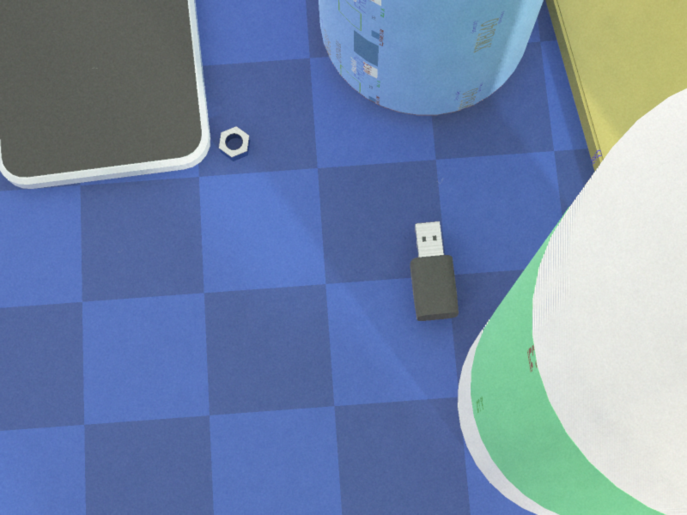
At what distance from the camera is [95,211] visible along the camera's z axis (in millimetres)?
366

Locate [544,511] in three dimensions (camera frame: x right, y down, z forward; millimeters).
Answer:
(59, 75, 316)

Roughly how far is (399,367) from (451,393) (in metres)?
0.019

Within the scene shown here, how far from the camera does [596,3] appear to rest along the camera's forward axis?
372mm

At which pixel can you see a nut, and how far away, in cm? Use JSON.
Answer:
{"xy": [230, 136], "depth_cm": 36.9}

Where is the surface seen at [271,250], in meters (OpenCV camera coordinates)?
(-0.024, -0.002, 0.363)

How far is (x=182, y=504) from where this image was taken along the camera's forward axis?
344mm

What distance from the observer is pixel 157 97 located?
1.204ft

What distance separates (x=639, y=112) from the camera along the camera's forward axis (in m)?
0.362

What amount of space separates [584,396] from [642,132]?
0.044m

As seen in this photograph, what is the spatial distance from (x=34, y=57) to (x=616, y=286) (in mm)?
269

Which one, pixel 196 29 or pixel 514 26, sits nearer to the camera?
pixel 514 26

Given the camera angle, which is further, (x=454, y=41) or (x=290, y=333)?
(x=290, y=333)

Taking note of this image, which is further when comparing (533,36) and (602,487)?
(533,36)

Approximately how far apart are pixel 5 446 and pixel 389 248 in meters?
0.142

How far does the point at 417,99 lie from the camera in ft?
1.163

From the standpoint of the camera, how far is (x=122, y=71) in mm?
369

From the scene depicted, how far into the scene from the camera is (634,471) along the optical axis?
0.581ft
